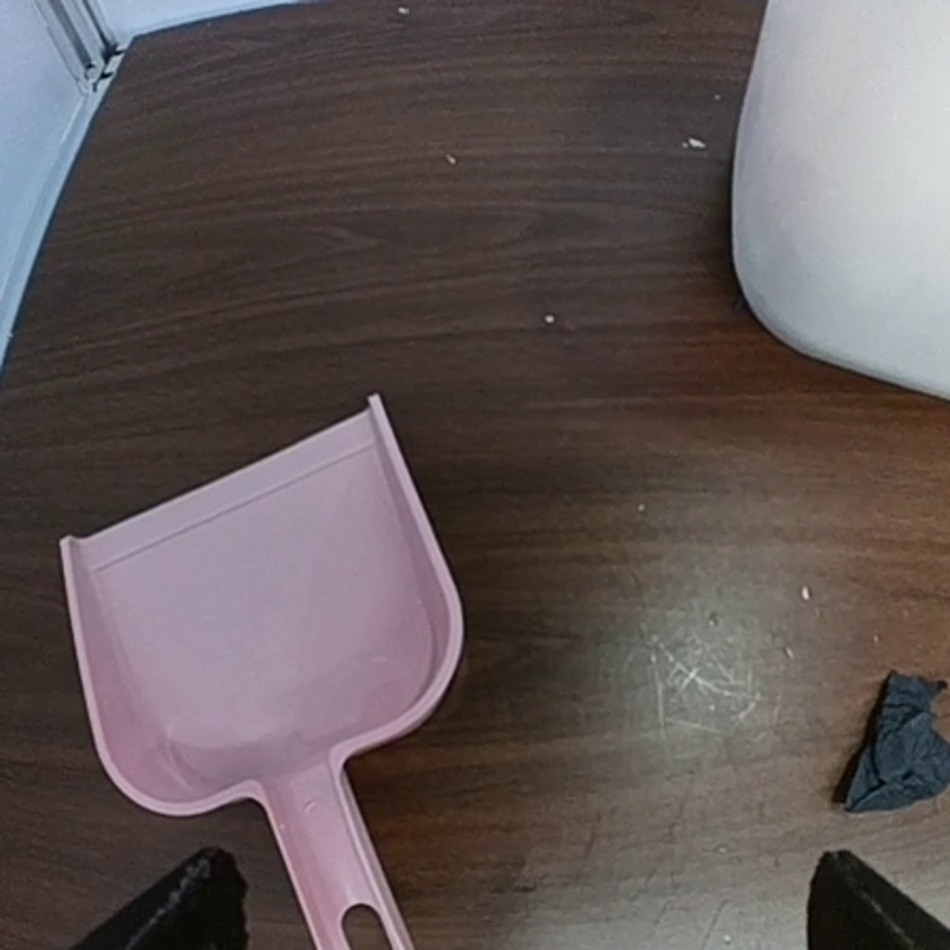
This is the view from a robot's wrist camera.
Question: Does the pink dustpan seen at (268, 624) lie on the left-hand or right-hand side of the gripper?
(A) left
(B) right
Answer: (A) left

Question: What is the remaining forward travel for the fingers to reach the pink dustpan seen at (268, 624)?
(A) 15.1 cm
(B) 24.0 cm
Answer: (A) 15.1 cm

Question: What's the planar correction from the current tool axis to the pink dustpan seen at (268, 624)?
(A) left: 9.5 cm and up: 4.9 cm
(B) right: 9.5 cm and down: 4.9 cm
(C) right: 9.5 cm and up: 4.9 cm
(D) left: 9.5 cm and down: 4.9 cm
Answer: (D) left: 9.5 cm and down: 4.9 cm

